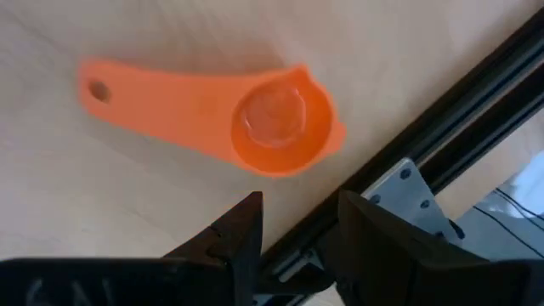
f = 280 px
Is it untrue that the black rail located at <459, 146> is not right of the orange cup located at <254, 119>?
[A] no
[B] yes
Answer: B
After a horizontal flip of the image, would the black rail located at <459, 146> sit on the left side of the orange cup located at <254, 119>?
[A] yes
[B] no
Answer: A
